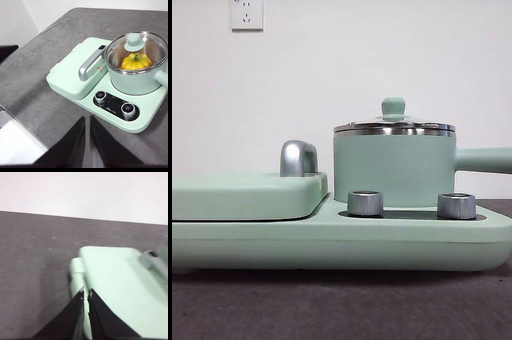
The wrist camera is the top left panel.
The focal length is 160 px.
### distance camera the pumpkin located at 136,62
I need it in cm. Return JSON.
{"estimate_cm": 42.6}

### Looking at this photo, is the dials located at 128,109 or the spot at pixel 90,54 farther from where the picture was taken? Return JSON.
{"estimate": "spot at pixel 90,54"}

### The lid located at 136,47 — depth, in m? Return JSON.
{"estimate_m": 0.375}

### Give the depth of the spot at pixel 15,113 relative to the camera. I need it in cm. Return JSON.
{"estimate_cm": 58.7}

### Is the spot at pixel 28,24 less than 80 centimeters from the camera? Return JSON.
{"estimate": false}

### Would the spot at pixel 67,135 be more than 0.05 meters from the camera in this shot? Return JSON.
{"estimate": true}

